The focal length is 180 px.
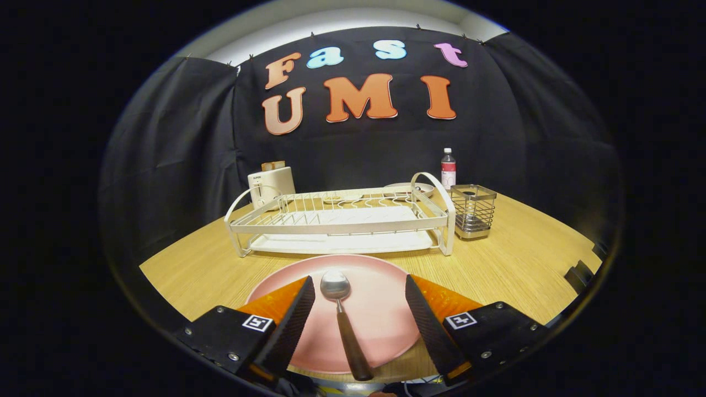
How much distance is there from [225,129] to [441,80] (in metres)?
1.259

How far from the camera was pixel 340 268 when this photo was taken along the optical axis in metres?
0.253

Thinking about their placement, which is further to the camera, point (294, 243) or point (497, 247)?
point (294, 243)

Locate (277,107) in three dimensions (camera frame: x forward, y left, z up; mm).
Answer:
(778, 445, 622)

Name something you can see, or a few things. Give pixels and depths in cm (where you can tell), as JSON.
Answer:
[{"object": "wooden table", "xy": [524, 259]}, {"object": "white wire dish rack", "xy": [342, 220]}, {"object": "dark handle", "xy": [342, 318], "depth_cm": 15.4}, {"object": "round pink plate", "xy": [380, 308], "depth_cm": 17.2}]

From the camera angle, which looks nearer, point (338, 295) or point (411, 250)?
point (338, 295)

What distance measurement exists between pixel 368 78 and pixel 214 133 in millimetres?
932

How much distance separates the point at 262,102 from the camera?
0.776 m

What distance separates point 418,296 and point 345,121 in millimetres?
851

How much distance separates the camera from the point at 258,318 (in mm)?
67

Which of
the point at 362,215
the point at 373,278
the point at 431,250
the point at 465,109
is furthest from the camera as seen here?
the point at 465,109

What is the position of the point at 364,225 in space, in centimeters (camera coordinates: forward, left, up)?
(26.1, -0.9, -3.3)

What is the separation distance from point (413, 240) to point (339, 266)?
146 millimetres

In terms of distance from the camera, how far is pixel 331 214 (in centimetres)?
46.9

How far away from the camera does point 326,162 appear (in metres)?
0.846

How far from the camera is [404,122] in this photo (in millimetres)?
732

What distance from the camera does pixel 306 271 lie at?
0.793 feet

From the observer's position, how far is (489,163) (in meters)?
0.722
